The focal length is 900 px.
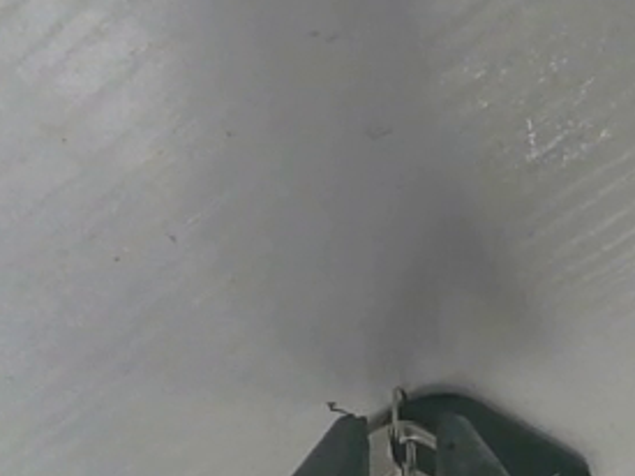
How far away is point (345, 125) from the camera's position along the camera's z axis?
0.419 feet

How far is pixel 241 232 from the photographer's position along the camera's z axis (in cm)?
13.7

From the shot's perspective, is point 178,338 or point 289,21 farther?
point 178,338

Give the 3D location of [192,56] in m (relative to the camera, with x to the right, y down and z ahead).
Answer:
(-0.016, -0.023, 0.121)

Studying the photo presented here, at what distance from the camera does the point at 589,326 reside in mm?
151

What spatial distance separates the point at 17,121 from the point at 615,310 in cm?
9.7

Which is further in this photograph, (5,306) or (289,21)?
(5,306)

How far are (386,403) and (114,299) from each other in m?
0.051

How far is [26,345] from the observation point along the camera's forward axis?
14.8 centimetres

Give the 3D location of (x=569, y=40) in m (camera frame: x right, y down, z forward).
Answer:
(0.034, -0.026, 0.121)

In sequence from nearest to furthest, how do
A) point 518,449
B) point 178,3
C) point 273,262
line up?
1. point 178,3
2. point 273,262
3. point 518,449

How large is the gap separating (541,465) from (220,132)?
90 millimetres

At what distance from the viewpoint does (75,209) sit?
134 millimetres

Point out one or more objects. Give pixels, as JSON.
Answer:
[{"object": "black key", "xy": [525, 467]}]

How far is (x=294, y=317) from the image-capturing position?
0.147 m

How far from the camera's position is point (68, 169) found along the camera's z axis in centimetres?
13.0

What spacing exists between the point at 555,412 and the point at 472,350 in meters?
0.024

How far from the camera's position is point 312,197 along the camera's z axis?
13.4 cm
